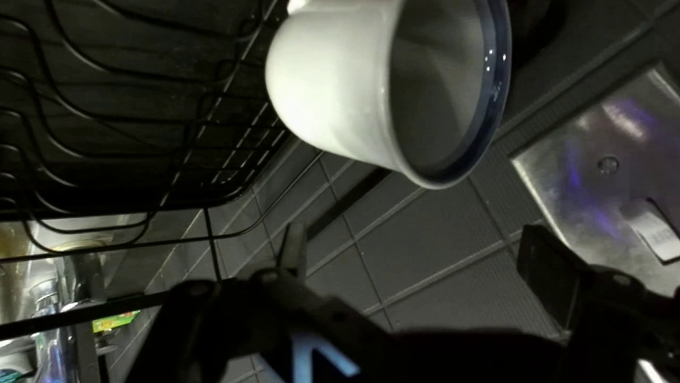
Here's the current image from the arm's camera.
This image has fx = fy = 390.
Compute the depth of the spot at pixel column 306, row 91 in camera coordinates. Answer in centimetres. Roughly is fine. It's about 17 centimetres away.
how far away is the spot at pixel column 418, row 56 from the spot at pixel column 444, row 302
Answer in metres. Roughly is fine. The distance is about 0.14 metres.
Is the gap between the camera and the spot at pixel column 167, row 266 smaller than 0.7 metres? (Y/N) Y
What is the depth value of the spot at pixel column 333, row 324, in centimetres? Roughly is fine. Looks like 9 centimetres.
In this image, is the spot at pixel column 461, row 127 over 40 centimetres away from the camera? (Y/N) N
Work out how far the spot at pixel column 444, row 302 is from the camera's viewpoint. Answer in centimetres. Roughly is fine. 22 centimetres, roughly.
